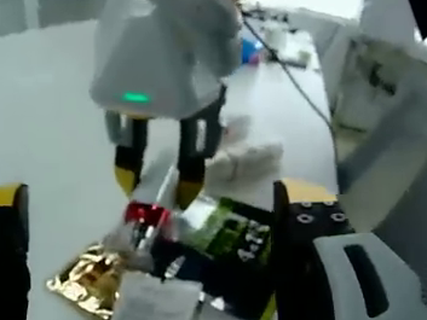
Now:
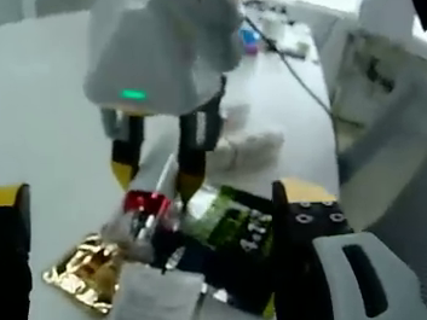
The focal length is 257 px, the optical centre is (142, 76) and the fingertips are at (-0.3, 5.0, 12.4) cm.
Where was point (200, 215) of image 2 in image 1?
[199, 226]
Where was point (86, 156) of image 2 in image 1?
[89, 164]
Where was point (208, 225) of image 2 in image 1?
[207, 235]
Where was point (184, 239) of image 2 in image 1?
[183, 249]
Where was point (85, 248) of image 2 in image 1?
[87, 257]
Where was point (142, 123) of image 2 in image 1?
[145, 128]
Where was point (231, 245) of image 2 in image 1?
[229, 255]
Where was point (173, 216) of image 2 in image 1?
[173, 227]
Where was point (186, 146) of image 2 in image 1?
[186, 152]
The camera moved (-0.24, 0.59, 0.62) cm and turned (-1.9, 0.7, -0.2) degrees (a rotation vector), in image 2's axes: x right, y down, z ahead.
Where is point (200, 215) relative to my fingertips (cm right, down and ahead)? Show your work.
In image 1: (199, 226)
Lens distortion: too large to triangulate
Depth by eye ~ 20.4 cm
Right of the camera ~ 5.2 cm
Down from the camera ~ 12.5 cm
From the fingertips = (right, down, depth) - fingertips = (5.2, 12.5, 20.4) - (-0.3, 5.0, 12.4) = (5.5, 7.5, 8.0) cm
If I closed now, would that point be between the fingertips? no
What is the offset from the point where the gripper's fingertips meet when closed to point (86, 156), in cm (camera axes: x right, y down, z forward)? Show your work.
In image 1: (89, 164)
Lens distortion: small
Corrected for the turn = (89, 164) rotated by (1.9, -0.7, 0.2) degrees = (86, 155)
Disparity in y = 155 - 156 = -1 px, too small to triangulate
Depth by eye ~ 28.3 cm
Right of the camera ~ -6.5 cm
Down from the camera ~ 9.2 cm
From the fingertips = (right, down, depth) - fingertips = (-6.5, 9.2, 28.3) - (-0.3, 5.0, 12.4) = (-6.2, 4.2, 15.9) cm
If I closed now, would that point be between the fingertips? no
